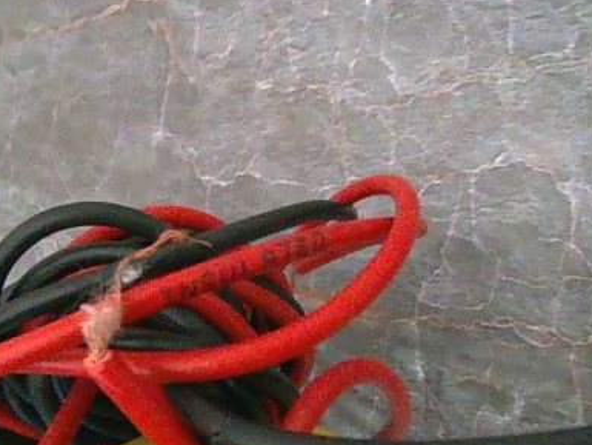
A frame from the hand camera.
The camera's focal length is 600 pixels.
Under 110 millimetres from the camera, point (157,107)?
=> Nope.
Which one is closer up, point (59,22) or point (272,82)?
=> Point (272,82).
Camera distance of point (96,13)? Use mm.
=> About 209 millimetres.
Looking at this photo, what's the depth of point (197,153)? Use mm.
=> About 182 millimetres.
